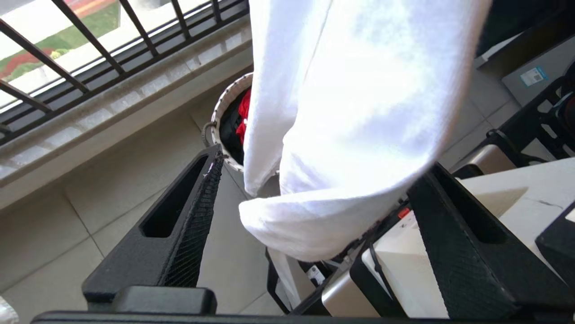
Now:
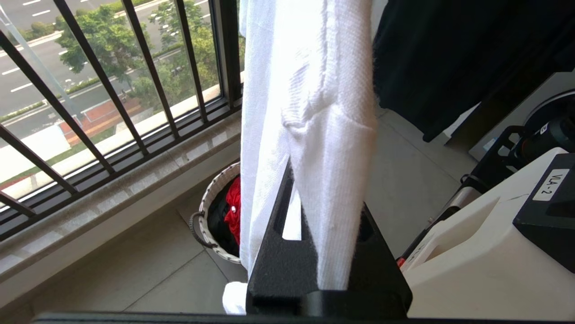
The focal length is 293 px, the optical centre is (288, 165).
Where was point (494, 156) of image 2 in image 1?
[532, 111]
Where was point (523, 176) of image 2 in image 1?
[562, 174]
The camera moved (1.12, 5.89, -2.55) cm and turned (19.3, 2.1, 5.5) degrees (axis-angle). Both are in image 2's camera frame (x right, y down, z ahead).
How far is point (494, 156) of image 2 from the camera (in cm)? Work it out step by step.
Same point in image 1: (532, 111)
Lens distortion: small
With the camera's turn undone = (532, 111) rotated by (-19.3, -2.1, -5.5) degrees = (509, 189)
Disparity in y = 189 - 156 = 33 px
Pixels from centre = 189 - 165 = 24 px
Depth = (focal length * move down - pixels from centre * move ahead) / disparity = (293 * 5.89 - 24 * (-2.55)) / 33 = (1725.77 - (-61.2)) / 33 = 1786.97 / 33 = 54.2 cm
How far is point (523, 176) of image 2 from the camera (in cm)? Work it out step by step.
Same point in image 1: (562, 174)
Lens distortion: small
With the camera's turn undone = (562, 174) rotated by (-19.3, -2.1, -5.5) degrees = (561, 248)
Disparity in y = 248 - 176 = 72 px
Pixels from centre = 248 - 165 = 83 px
Depth = (focal length * move down - pixels from centre * move ahead) / disparity = (293 * 5.89 - 83 * (-2.55)) / 72 = (1725.77 - (-211.65)) / 72 = 1937.42 / 72 = 26.9 cm
